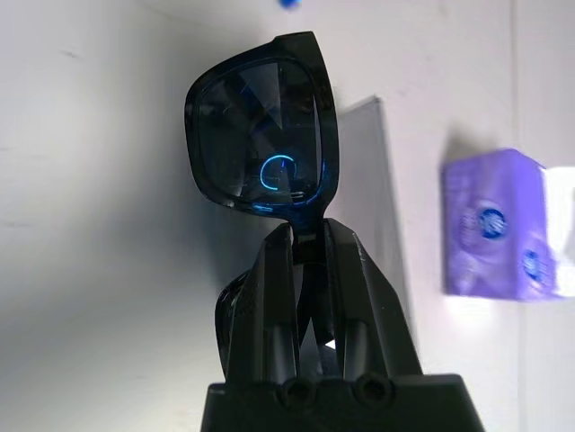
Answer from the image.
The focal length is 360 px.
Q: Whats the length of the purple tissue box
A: Roughly 11.5 cm.
